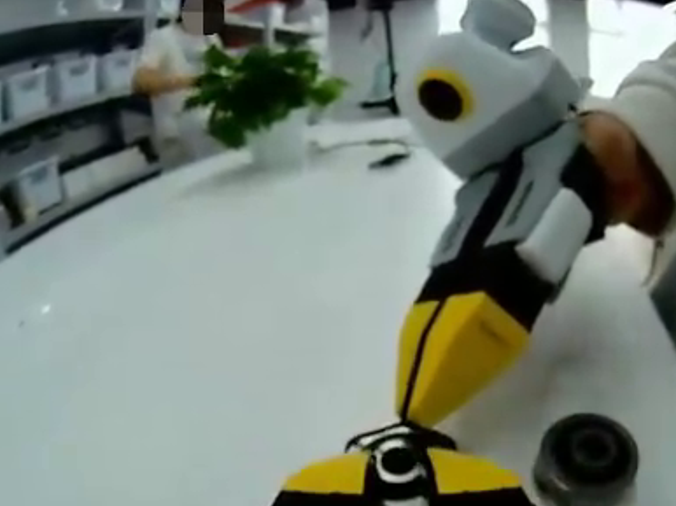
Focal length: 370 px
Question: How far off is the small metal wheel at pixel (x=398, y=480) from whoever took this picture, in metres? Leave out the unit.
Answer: 0.107

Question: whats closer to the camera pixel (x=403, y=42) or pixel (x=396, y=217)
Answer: pixel (x=396, y=217)

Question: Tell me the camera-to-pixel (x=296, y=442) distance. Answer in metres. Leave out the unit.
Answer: 0.153

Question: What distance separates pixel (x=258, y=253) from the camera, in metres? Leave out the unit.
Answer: 0.368

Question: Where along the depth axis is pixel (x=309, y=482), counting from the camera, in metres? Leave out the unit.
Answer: 0.083

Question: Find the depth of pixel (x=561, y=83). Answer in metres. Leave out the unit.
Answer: 0.133

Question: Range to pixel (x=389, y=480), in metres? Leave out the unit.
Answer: 0.108

